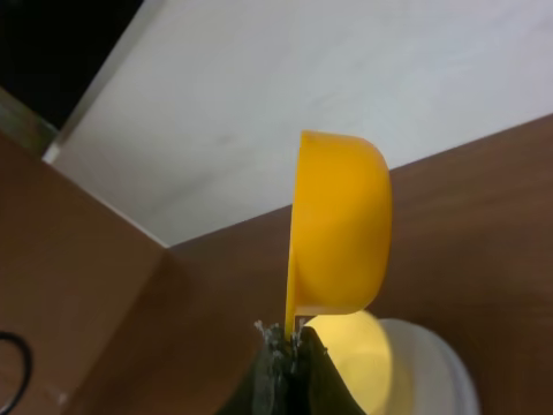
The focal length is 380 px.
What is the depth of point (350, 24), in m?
0.42
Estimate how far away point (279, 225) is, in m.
0.68
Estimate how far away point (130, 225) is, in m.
1.00
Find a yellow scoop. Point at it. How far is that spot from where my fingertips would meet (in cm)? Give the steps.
Where the fingertips would meet: at (295, 344), depth ≈ 9.5 cm
Yellow scoop: at (341, 209), depth ≈ 9.3 cm
Ahead = object depth - fingertip depth = 9.3 - 9.5 = -0.2 cm
Right of the fingertips ≈ 1.1 cm
Down from the fingertips ≈ -3.4 cm
Straight-line distance = √(ahead² + right² + down²) = √((-0.2)² + 1.1² + (-3.4)²) = 3.6 cm
